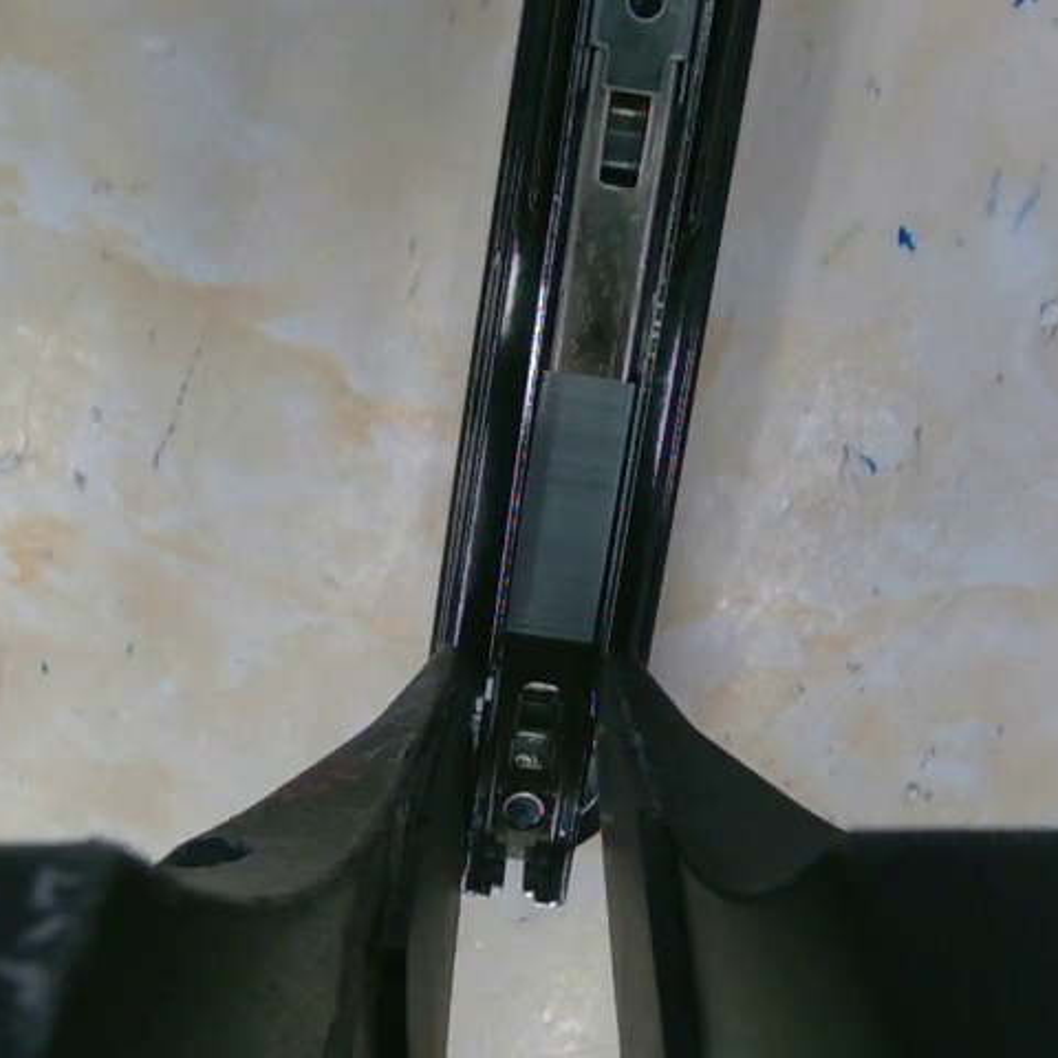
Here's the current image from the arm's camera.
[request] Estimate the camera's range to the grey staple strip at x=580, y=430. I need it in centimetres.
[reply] 12.5
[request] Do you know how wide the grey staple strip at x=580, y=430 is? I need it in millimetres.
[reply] 12
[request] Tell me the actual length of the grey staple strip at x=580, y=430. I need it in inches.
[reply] 1.4
